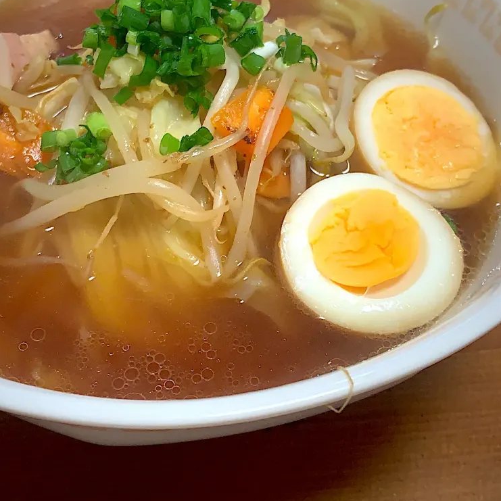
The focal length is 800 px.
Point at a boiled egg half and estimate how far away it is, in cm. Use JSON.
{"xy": [369, 254], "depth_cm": 22.4}
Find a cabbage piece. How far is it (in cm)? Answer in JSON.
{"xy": [171, 120], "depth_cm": 24.1}
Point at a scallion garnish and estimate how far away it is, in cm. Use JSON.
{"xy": [177, 33], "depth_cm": 23.5}
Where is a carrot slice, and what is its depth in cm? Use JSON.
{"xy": [9, 146], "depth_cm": 25.3}
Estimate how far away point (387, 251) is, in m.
0.225
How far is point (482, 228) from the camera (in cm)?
24.6
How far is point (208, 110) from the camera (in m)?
0.241
